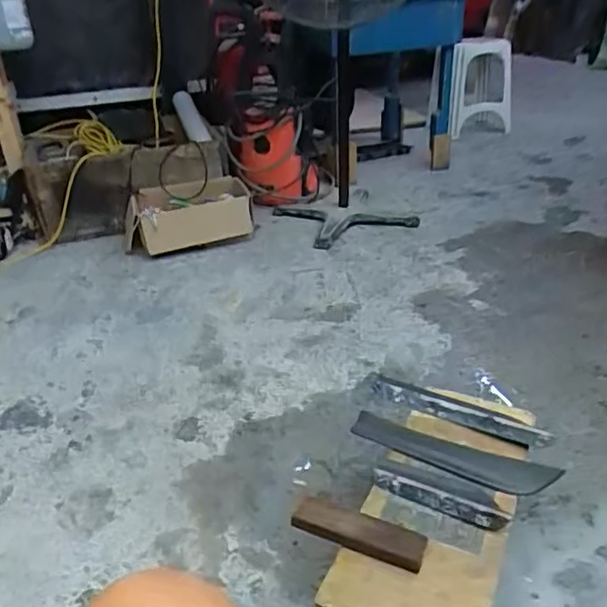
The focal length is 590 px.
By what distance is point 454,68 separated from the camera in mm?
2299

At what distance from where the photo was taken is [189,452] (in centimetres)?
112.0

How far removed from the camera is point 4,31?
173.8 centimetres

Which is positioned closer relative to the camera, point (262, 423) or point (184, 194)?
point (262, 423)

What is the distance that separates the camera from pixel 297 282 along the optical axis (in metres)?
1.689

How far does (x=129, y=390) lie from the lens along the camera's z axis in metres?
1.285

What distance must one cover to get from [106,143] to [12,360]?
999 mm

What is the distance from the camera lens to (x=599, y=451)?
106.2 centimetres

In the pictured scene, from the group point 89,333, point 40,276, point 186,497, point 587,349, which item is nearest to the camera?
point 186,497

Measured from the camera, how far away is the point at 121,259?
6.039 ft

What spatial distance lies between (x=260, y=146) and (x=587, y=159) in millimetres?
1314

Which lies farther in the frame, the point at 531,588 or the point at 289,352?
the point at 289,352

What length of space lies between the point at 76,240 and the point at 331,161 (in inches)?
45.32

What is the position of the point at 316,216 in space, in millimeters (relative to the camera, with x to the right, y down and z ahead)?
(44, -292, 1999)

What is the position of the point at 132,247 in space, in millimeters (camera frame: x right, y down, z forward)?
(-537, -176, 1869)

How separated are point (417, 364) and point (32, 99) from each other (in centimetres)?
172.2

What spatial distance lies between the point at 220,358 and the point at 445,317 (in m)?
0.571

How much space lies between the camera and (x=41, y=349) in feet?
4.781

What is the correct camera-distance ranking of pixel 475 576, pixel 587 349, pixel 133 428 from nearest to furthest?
pixel 475 576 < pixel 133 428 < pixel 587 349

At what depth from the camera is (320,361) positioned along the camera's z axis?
136.6cm

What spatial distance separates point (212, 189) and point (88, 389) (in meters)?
0.956

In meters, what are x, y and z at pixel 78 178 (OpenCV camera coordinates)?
(-0.734, -0.409, 1.936)

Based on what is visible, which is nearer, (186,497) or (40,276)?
(186,497)
